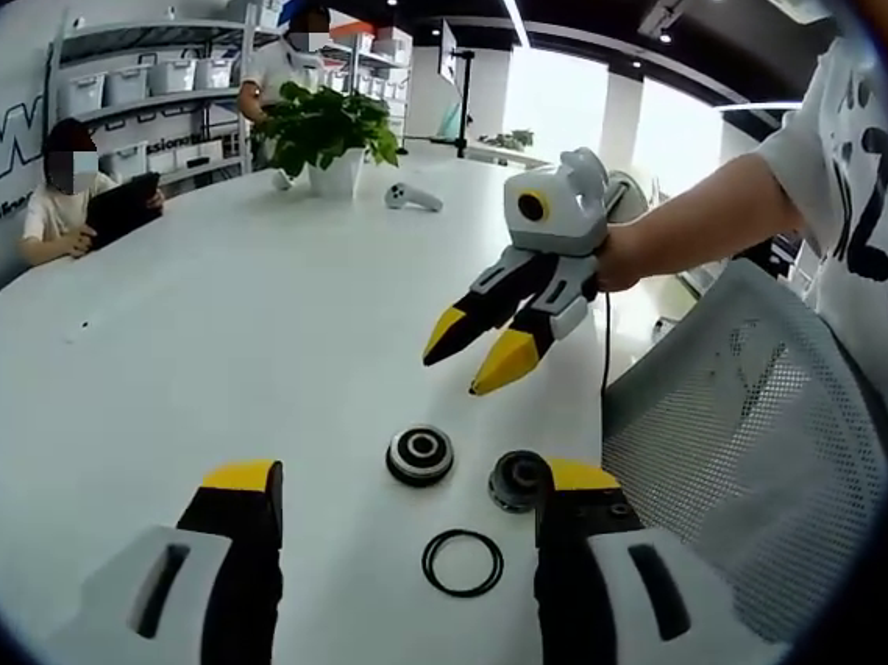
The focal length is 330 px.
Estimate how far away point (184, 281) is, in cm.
38.5
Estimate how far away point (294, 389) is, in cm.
25.6
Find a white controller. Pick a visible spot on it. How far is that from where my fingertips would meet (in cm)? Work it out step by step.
Where the fingertips would meet: at (433, 469), depth ≈ 11.6 cm
White controller: at (401, 192), depth ≈ 70.7 cm
Forward = object depth - fingertip depth = 70.7 - 11.6 = 59.1 cm
Right of the fingertips ≈ -5.3 cm
Down from the fingertips ≈ -33.4 cm
Distance = sqrt(forward^2 + right^2 + down^2) = sqrt(59.1^2 + (-5.3)^2 + (-33.4)^2) = 68.1 cm
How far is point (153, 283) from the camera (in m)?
0.375
